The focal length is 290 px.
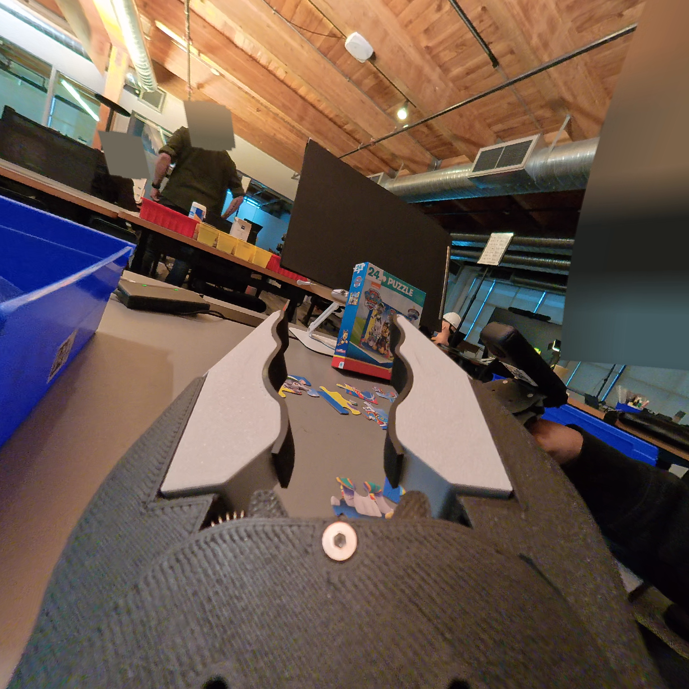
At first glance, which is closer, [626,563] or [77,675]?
[77,675]

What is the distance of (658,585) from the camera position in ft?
0.931

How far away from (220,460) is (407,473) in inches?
1.77

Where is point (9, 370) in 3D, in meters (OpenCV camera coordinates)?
(-0.136, 0.011, 0.117)

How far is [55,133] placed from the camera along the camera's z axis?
175.3 cm

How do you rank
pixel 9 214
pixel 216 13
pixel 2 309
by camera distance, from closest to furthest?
pixel 2 309 < pixel 9 214 < pixel 216 13

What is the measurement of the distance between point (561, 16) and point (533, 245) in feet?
10.351

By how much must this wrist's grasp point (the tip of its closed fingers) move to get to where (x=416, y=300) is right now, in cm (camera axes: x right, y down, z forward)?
(16.0, -8.4, 48.9)

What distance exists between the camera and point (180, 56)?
4.597 metres

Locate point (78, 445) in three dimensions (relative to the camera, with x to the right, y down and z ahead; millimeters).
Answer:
(-161, 61, 176)

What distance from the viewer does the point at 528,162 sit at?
2.793m

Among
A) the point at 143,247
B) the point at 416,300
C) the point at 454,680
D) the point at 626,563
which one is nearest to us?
the point at 454,680

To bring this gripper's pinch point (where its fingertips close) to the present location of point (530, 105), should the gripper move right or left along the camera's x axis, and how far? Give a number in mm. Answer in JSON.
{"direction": "right", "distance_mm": 1954}

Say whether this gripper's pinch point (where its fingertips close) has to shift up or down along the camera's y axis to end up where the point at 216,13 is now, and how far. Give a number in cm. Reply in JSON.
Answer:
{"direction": "up", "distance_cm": 416.1}

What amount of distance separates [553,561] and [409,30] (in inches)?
170.63

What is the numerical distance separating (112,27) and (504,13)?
4.962 meters

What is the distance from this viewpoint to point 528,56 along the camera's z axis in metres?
2.344

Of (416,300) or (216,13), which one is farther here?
(216,13)

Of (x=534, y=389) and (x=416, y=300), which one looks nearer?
(x=534, y=389)

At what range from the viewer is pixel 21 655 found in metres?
0.094

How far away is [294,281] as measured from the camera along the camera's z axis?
6.179 ft

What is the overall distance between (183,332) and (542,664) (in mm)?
464

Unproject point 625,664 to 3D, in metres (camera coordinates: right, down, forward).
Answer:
(0.040, 0.045, 0.041)

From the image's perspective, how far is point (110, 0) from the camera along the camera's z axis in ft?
10.371

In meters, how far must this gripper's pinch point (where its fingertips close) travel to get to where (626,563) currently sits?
0.412

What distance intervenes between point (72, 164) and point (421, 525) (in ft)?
8.841

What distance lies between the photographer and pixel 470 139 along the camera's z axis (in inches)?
145.99
